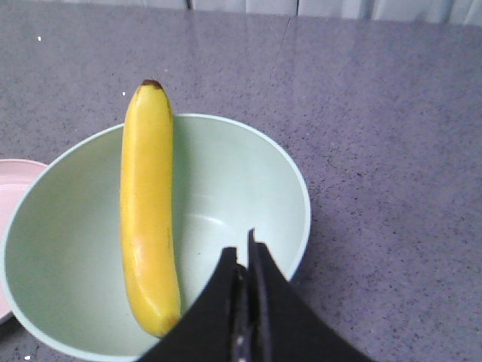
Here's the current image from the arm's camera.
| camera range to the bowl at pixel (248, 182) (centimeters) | 31.9 |
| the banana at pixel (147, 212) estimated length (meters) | 0.182 |
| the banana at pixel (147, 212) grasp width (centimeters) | 3.9 |
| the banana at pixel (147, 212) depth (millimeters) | 282 |
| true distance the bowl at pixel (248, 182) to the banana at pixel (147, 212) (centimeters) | 8.9 |
